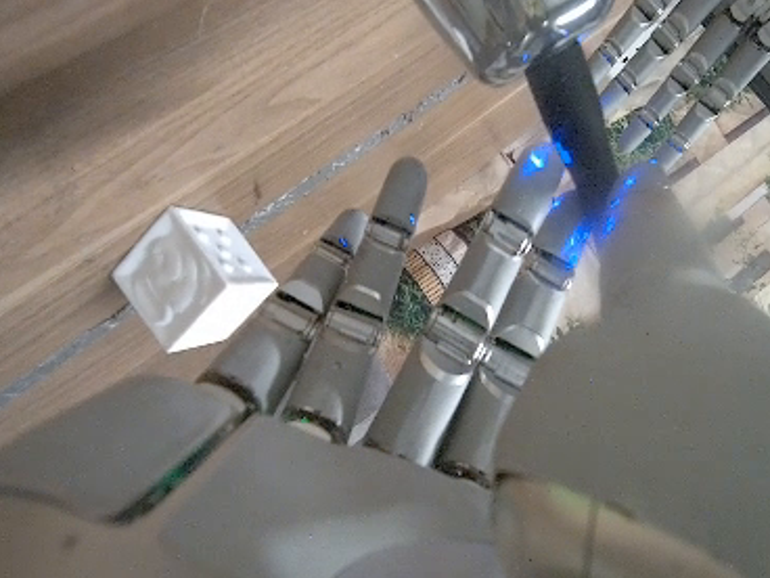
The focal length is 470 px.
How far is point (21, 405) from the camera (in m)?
0.298
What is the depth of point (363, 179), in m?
0.399
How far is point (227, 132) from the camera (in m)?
0.232
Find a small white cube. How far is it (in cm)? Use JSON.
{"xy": [193, 277], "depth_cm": 24.7}
